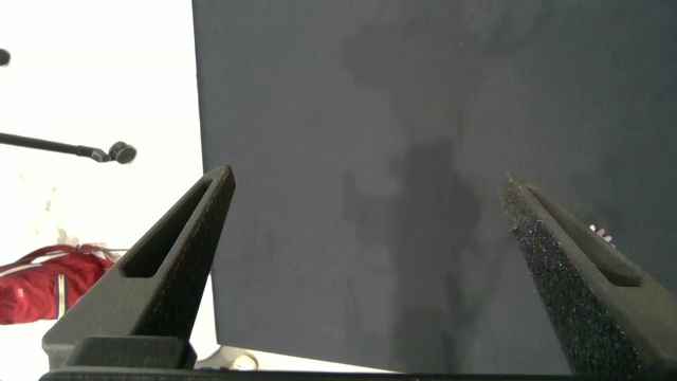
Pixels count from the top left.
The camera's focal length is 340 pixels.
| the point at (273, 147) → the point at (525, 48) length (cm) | 26.0 |
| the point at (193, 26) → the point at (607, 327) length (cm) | 43.4 |
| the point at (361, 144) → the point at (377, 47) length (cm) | 9.5 |
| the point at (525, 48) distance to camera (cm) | 30.2 |
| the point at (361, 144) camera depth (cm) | 35.1 |
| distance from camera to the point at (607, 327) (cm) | 7.2 |
